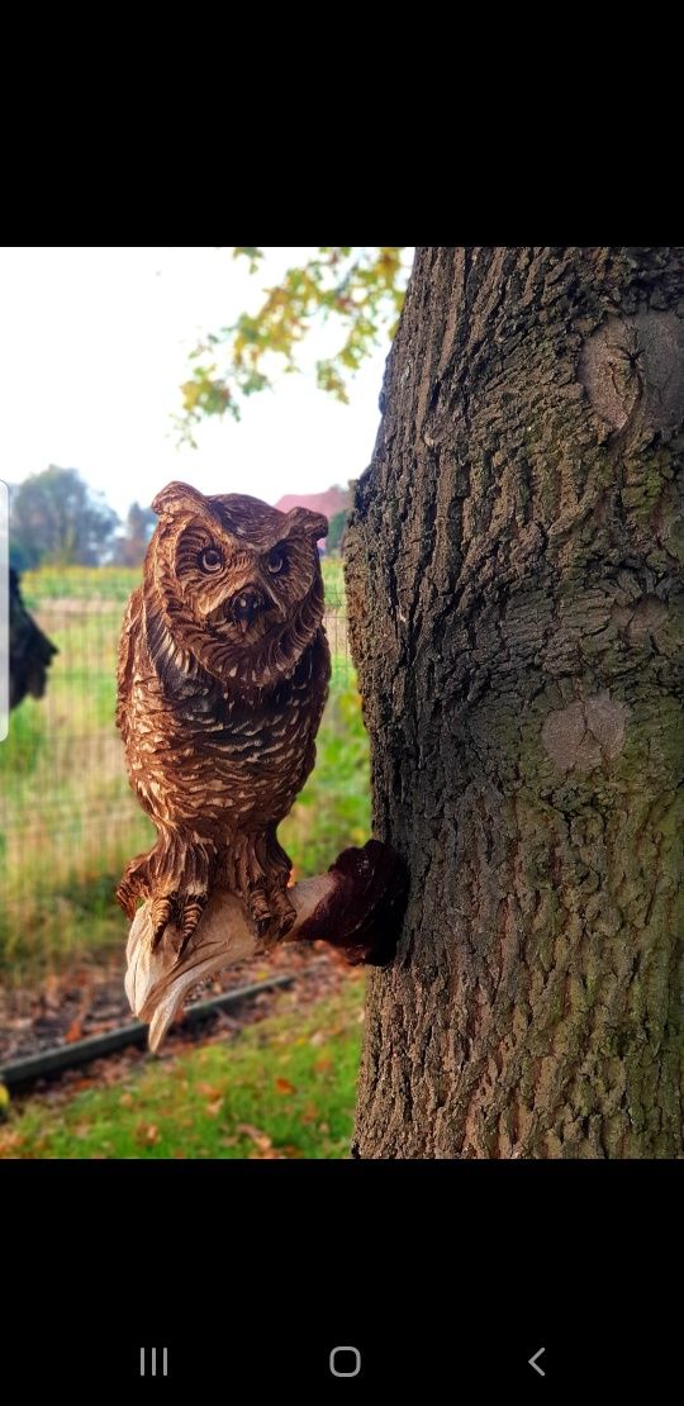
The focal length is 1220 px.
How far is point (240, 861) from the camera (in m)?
0.865
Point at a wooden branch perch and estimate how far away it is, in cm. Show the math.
Position in the image: (232, 937)
Edges: (126, 983), (407, 882)
Size in pixels = sqrt((407 - 126)^2 + (983 - 882)^2) = 299 px
Real size ≈ 21.8 cm
Depth = focal length * real size / size in pixels = 1220 * 21.8 / 299 = 88.9 cm
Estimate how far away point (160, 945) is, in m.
0.845
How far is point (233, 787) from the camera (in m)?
0.827
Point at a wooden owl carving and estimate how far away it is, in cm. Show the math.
Position in the image: (223, 703)
Edges: (185, 940), (236, 497)
Size in pixels = sqrt((236 - 185)^2 + (940 - 497)^2) = 446 px
Real size ≈ 30.1 cm
Depth = focal length * real size / size in pixels = 1220 * 30.1 / 446 = 82.3 cm
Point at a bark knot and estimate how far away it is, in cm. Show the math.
Position in the image: (585, 732)
Edges: (547, 754), (628, 708)
Size in pixels = sqrt((628 - 547)^2 + (754 - 708)^2) = 93 px
Real size ≈ 6.4 cm
Depth = focal length * real size / size in pixels = 1220 * 6.4 / 93 = 84.0 cm
